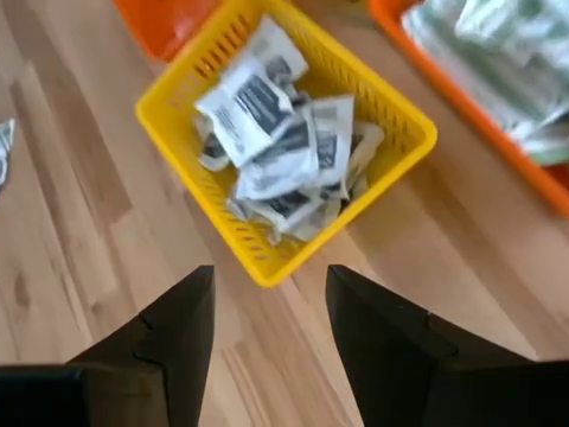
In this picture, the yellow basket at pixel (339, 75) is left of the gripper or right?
Should be right.
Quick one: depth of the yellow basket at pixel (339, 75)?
21.8cm from the camera.
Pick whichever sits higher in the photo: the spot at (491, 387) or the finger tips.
The finger tips are higher in the photo.
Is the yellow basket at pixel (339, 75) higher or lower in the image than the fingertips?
In the image, the yellow basket at pixel (339, 75) appears higher than the fingertips.
